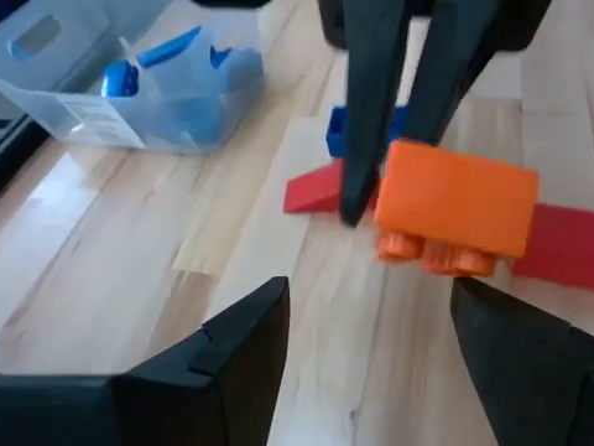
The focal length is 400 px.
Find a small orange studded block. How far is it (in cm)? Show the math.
Position in the image: (457, 198)
Edges: (379, 197), (528, 230)
Size in pixels = √((528 − 379)² + (230 − 197)²) = 153 px
Real size ≈ 3.2 cm
Distance = focal length × real size / size in pixels = 400 × 3.2 / 153 = 8.4 cm
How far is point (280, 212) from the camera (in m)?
0.270
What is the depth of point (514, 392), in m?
0.077
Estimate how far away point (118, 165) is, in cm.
32.5
